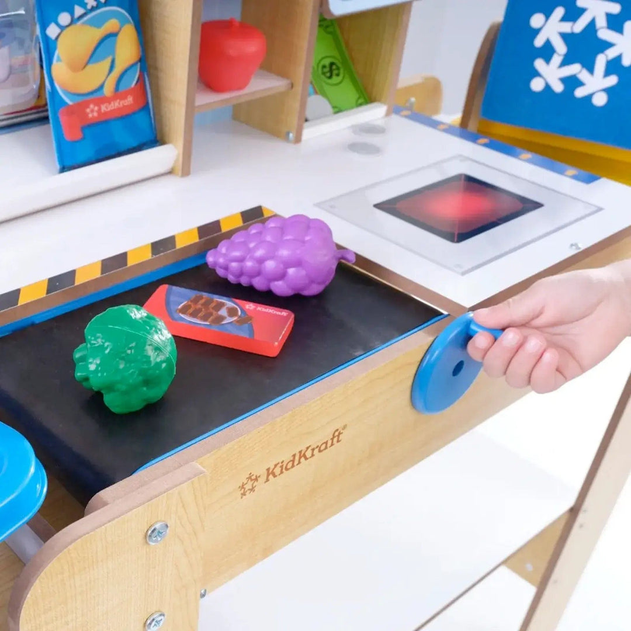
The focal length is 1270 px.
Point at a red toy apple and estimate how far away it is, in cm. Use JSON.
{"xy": [229, 54], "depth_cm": 103.7}
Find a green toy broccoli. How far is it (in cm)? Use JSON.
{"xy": [126, 357], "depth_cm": 74.0}
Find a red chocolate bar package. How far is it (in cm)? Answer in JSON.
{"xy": [221, 320], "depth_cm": 82.8}
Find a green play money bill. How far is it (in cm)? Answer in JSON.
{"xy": [335, 70], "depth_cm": 121.1}
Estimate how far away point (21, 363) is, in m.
0.789
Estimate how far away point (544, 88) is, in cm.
123.5
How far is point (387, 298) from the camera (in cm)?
89.3
